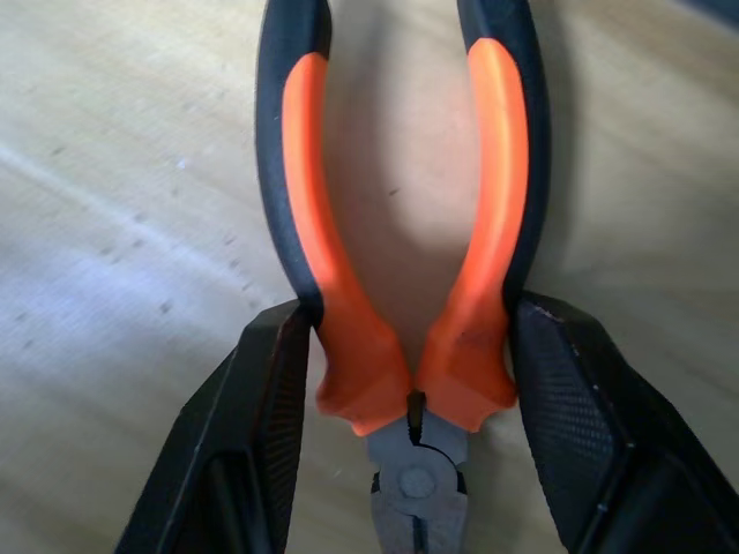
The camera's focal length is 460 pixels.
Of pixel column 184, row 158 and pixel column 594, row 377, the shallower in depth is pixel column 594, row 377.
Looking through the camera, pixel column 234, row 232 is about 0.104 m away.
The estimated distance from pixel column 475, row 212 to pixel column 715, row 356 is 0.064 m.
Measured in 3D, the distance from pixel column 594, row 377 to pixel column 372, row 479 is 0.060 m.
